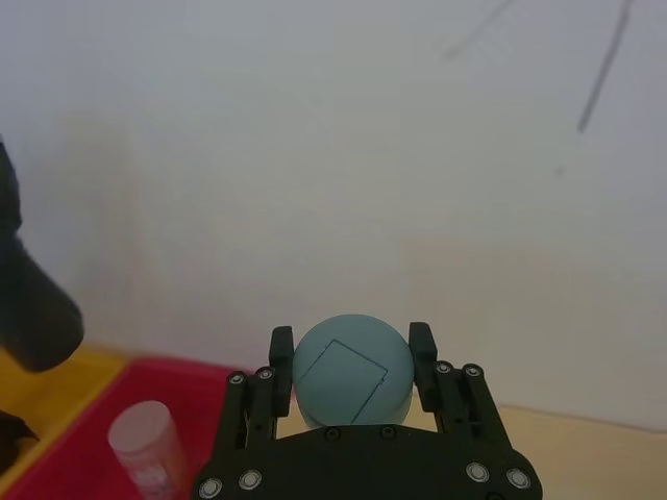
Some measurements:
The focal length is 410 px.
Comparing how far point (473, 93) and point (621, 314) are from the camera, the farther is point (621, 314).
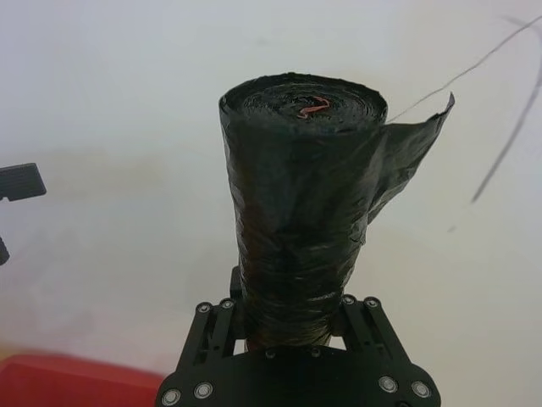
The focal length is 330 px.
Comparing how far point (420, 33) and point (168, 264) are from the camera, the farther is point (168, 264).
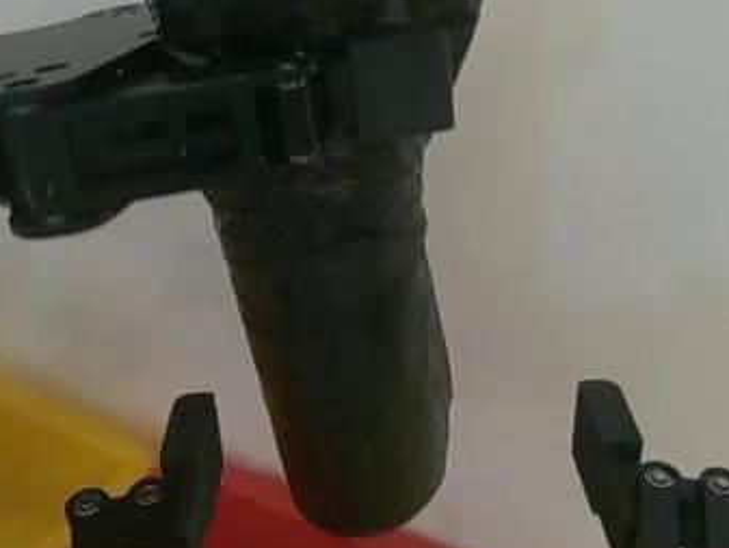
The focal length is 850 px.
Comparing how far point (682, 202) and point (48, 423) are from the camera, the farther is point (48, 423).
